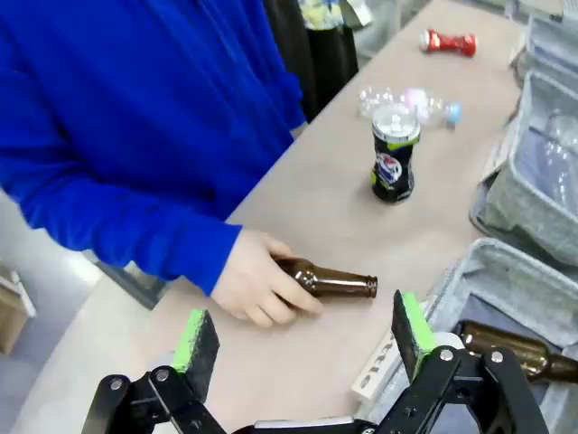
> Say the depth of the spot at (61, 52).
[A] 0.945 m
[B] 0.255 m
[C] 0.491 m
B
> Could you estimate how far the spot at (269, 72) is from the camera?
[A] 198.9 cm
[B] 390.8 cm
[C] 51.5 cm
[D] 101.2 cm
C
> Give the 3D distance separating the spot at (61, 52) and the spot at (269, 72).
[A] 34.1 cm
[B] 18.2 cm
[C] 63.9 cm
A
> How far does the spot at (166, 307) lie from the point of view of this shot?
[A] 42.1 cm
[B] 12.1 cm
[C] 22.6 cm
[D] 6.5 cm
A
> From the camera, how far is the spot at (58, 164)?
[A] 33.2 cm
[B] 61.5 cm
A
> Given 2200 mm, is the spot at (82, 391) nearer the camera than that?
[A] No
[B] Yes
B
